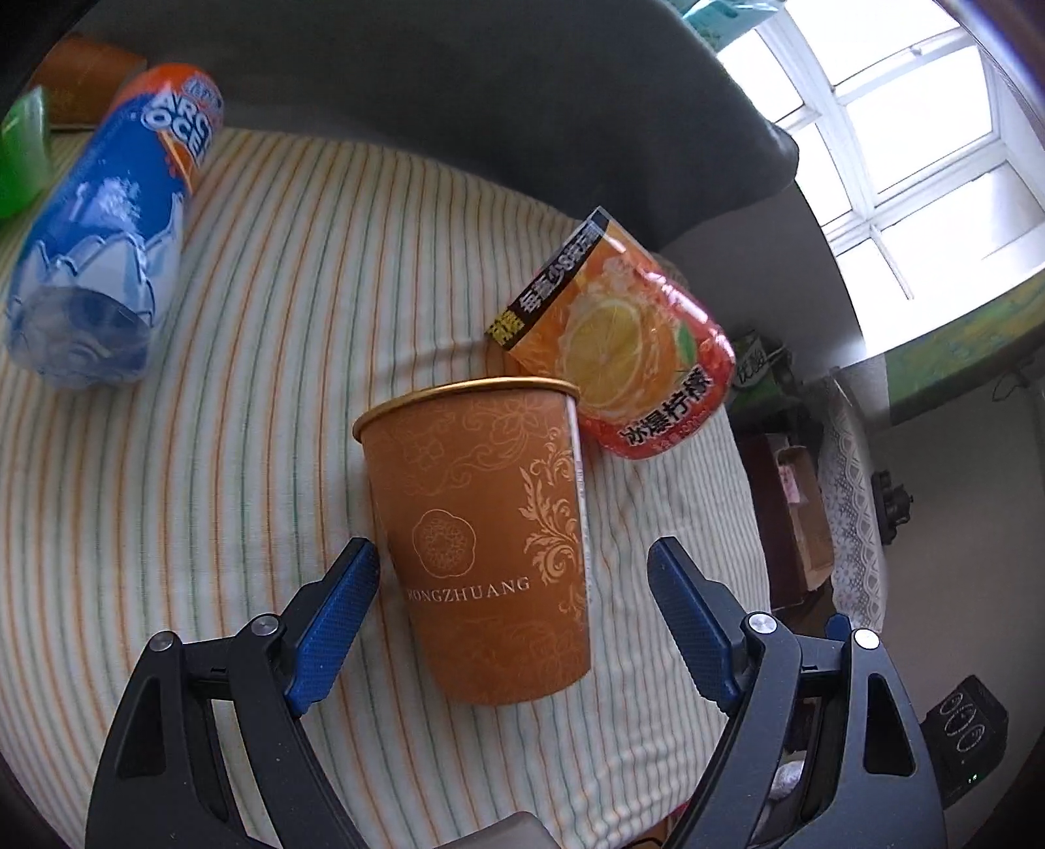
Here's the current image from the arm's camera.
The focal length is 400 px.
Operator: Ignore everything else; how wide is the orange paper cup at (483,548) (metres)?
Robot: 0.055 metres
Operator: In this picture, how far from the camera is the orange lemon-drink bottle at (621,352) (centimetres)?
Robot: 16.1 centimetres
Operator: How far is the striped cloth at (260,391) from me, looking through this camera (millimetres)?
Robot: 125 millimetres
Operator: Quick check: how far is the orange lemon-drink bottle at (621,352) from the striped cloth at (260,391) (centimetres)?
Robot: 14.2 centimetres
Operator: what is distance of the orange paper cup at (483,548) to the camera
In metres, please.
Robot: 0.095 metres
